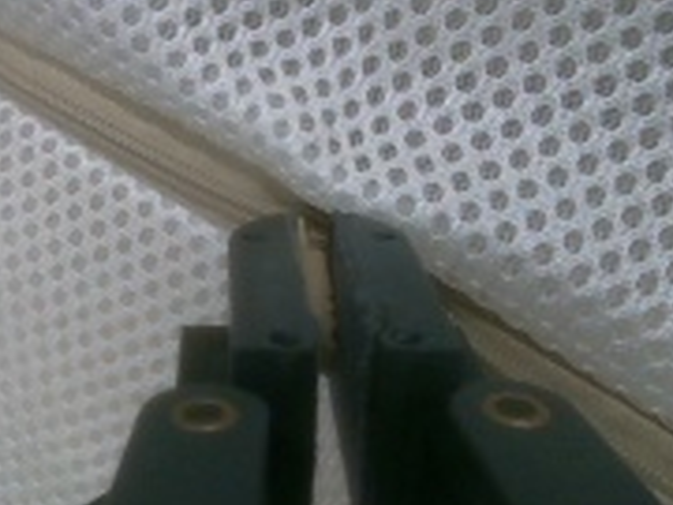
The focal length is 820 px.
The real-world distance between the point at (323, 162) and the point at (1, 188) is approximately 5.9 cm.
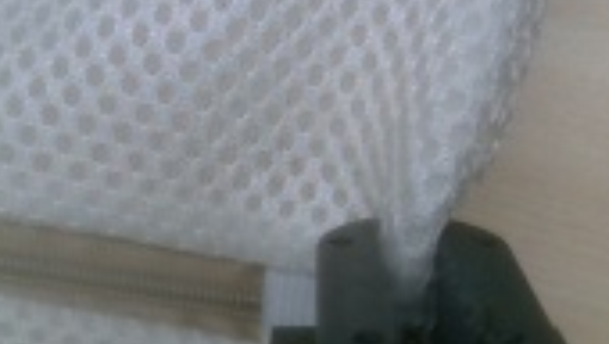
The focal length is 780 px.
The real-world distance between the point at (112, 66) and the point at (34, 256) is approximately 3.8 cm.
